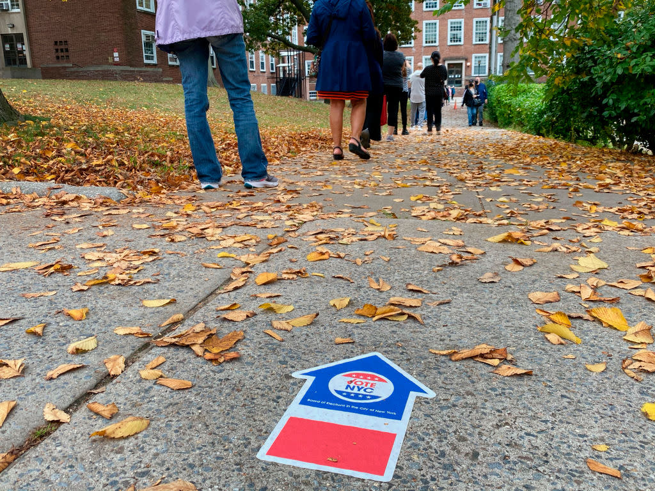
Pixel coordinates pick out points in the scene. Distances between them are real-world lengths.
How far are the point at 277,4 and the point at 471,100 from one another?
13.1 m

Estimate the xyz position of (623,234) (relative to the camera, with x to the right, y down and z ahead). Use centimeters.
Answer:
(169, -6, 301)

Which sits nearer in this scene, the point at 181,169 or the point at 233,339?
the point at 233,339

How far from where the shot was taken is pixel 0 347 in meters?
1.73

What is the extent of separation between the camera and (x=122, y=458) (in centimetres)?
121

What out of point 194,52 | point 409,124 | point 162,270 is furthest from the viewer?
point 409,124

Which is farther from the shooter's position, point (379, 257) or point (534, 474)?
point (379, 257)

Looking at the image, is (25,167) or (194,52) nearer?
(194,52)

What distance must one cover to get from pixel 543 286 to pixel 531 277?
0.12 meters

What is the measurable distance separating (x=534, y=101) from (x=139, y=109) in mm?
9789

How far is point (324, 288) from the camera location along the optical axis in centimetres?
224

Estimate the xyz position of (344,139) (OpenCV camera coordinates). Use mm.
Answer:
(358, -2250, 11148)

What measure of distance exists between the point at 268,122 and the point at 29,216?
10.8 meters

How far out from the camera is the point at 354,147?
253 inches

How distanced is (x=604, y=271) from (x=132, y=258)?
2.25m

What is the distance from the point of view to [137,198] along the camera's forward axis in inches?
162

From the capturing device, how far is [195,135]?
4270 millimetres

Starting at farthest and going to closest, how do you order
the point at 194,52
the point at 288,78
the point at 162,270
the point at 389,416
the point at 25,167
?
the point at 288,78 → the point at 25,167 → the point at 194,52 → the point at 162,270 → the point at 389,416

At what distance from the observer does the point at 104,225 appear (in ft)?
10.8

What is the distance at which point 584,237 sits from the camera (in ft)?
9.77

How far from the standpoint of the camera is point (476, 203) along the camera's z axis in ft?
13.0

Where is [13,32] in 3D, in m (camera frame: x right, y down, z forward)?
(-18.46, -12.49, 30.98)

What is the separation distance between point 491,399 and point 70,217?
303cm
